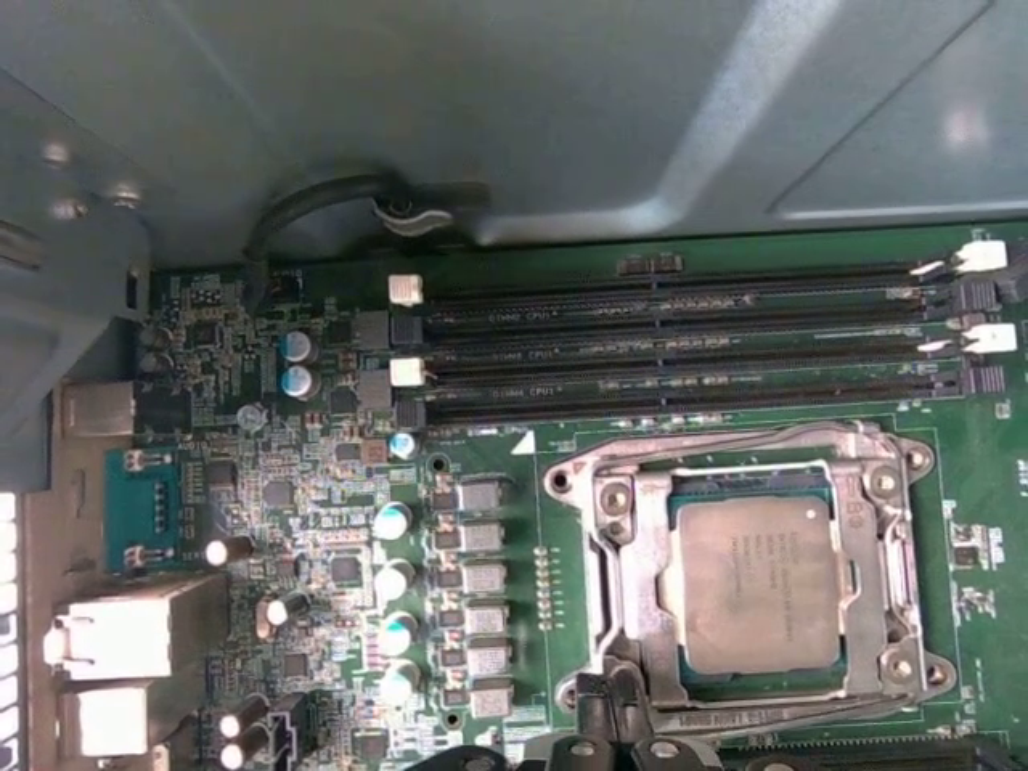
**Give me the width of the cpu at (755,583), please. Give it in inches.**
1.8 in.

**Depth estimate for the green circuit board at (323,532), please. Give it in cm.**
16.8 cm.

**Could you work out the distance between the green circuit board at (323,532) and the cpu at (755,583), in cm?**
11.2 cm.

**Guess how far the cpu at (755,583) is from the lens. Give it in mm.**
158 mm.

